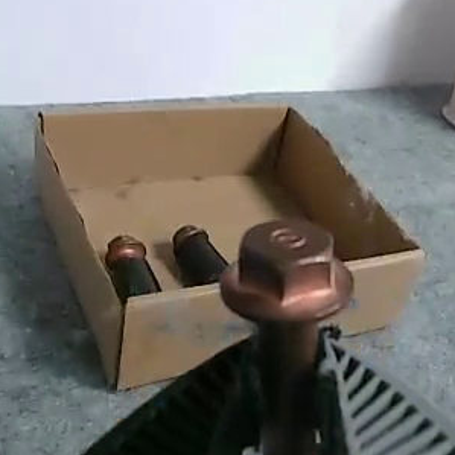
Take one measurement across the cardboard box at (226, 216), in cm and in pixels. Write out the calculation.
Physical size ≈ 16.3 cm
Opposite edges: (63, 256), (360, 185)
Apparent size = sqrt((360 - 63)^2 + (256 - 185)^2) = 305 px
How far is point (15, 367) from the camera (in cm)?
29.7
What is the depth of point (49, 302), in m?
0.332
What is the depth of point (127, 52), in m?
0.491
